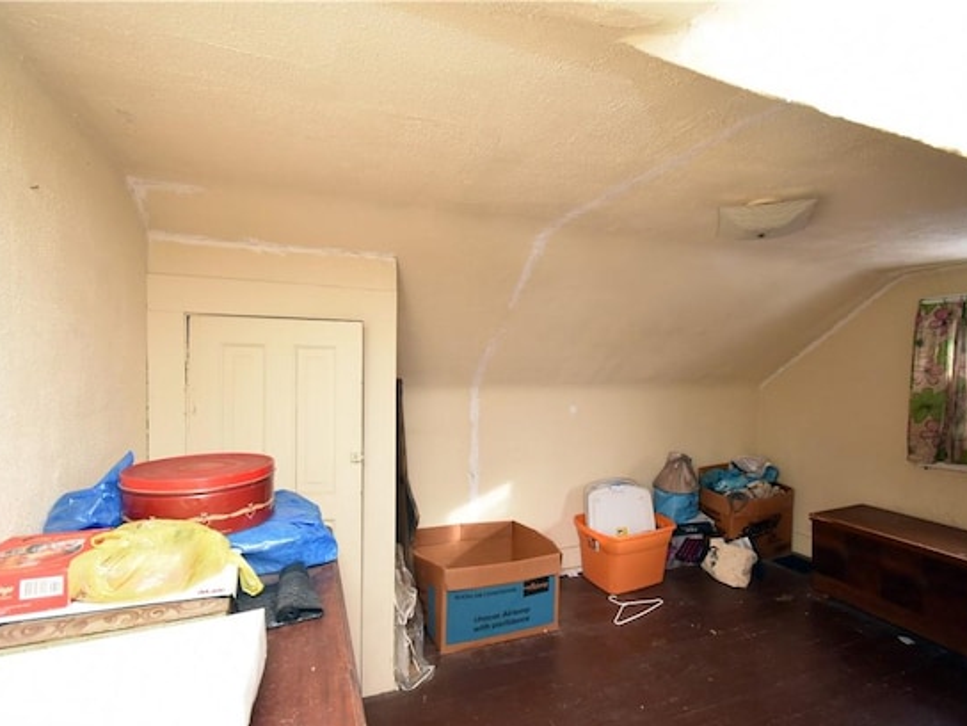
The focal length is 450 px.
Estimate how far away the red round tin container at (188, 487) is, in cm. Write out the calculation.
Edges: (119, 490), (274, 490)
True size ≈ 32.5 cm
Size in pixels = 274 - 119 = 155 px
Distance = focal length · true size / size in pixels = 450 · 32.5 / 155 = 94.4 cm
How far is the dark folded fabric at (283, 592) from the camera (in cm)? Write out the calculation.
Edges: (234, 610), (314, 582)
True size ≈ 15.8 cm
Size in pixels = √((314 - 234)² + (610 - 582)²) = 85 px
Distance = focal length · true size / size in pixels = 450 · 15.8 / 85 = 83.6 cm
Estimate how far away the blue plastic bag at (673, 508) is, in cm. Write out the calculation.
Edges: (654, 506), (699, 506)
True size ≈ 31.9 cm
Size in pixels = 699 - 654 = 45 px
Distance = focal length · true size / size in pixels = 450 · 31.9 / 45 = 319.0 cm
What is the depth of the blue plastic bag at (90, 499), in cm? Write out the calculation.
Edges: (44, 521), (134, 461)
True size ≈ 22.3 cm
Size in pixels = √((134 - 44)² + (521 - 461)²) = 108 px
Distance = focal length · true size / size in pixels = 450 · 22.3 / 108 = 92.9 cm
